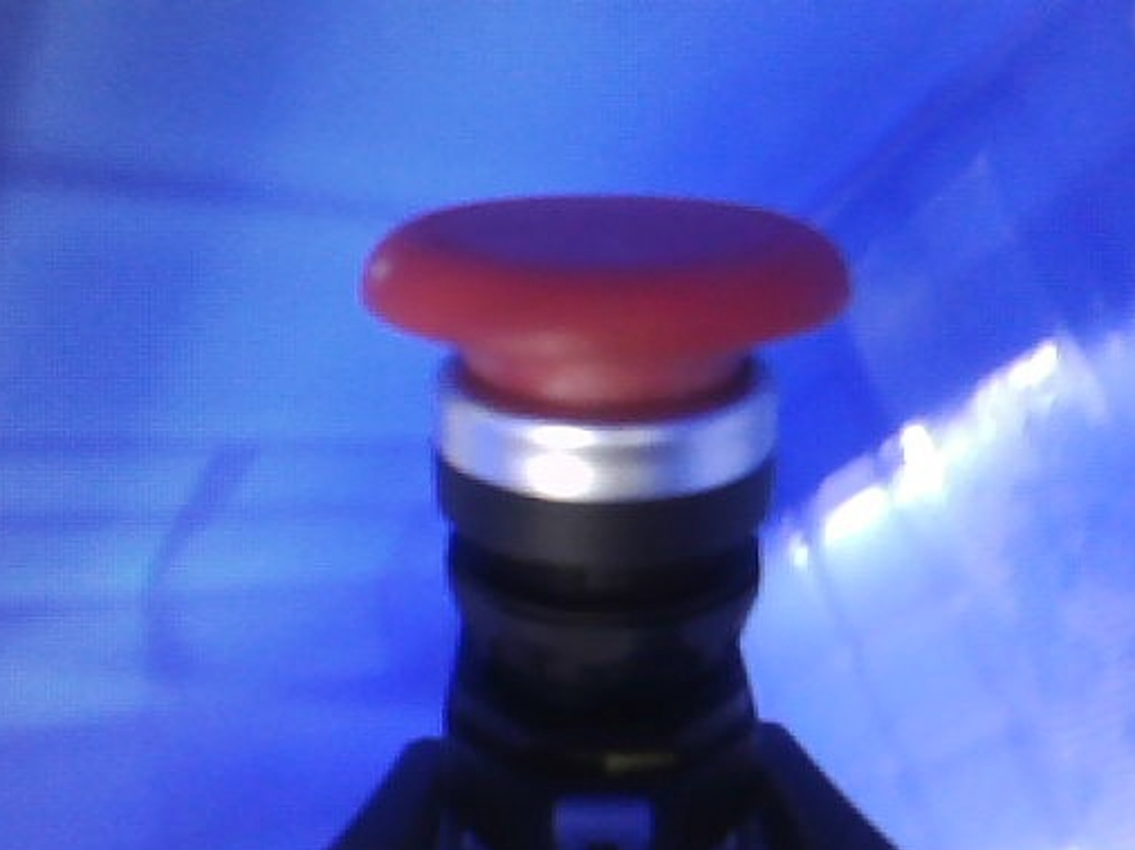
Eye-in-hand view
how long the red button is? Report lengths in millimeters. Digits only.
36
